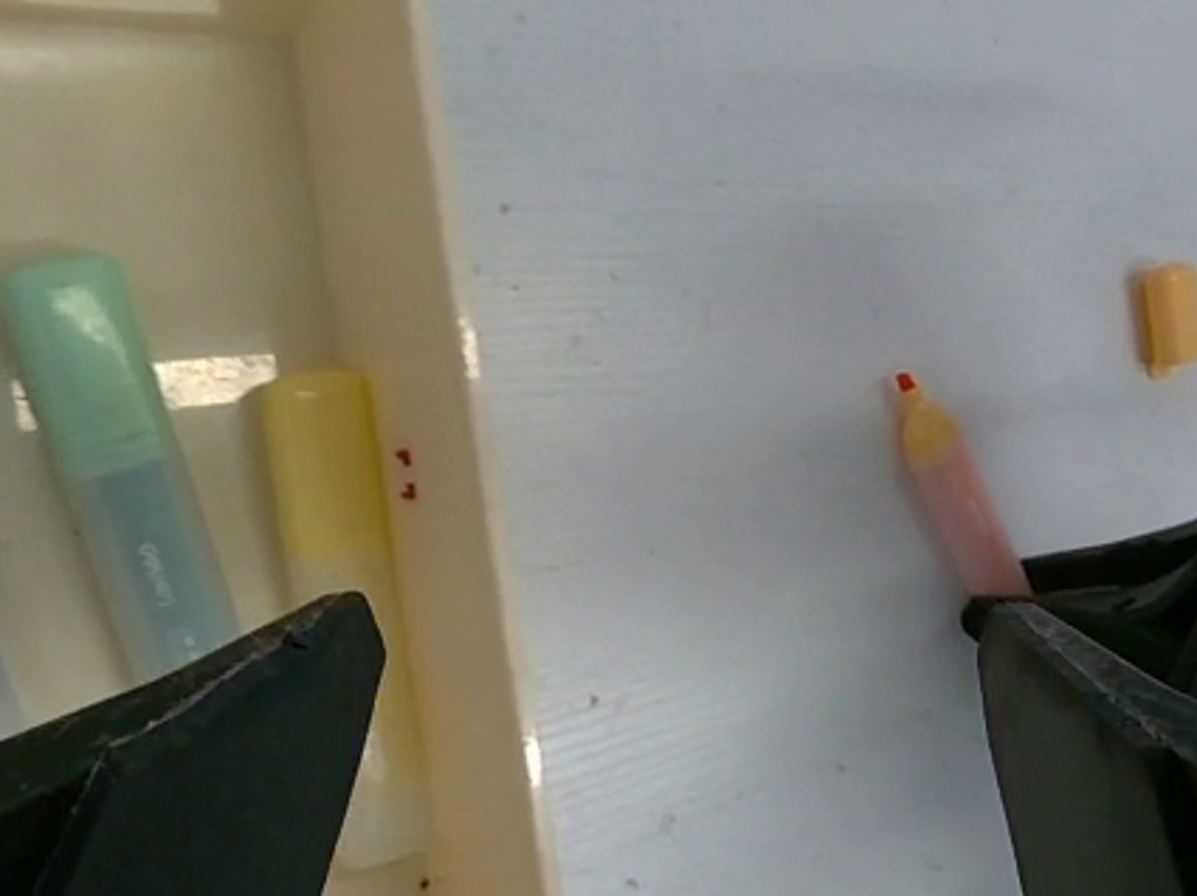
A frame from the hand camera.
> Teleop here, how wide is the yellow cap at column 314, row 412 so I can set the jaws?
Roughly 0.9 inches
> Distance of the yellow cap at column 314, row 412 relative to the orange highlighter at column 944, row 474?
Roughly 8.6 inches
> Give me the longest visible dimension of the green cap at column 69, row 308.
Roughly 1.8 inches
